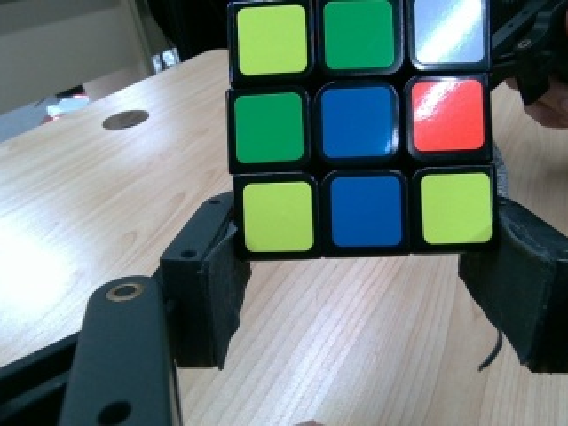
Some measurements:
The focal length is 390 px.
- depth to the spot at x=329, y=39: 0.082 meters
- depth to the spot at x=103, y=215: 0.296 meters
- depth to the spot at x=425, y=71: 0.079 meters
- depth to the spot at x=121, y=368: 0.054 meters
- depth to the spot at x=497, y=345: 0.173 meters
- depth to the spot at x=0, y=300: 0.239 meters
